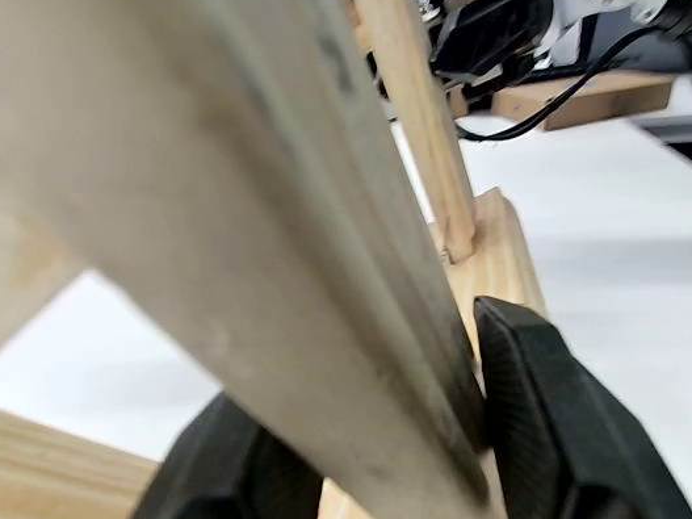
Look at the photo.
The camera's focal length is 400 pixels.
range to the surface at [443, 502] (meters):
0.07
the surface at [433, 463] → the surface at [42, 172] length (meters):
0.06
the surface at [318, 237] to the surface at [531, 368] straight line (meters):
0.04
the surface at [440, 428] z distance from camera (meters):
0.06
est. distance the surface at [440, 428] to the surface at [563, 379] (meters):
0.02
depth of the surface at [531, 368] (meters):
0.06
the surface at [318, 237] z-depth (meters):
0.05
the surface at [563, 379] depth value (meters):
0.06
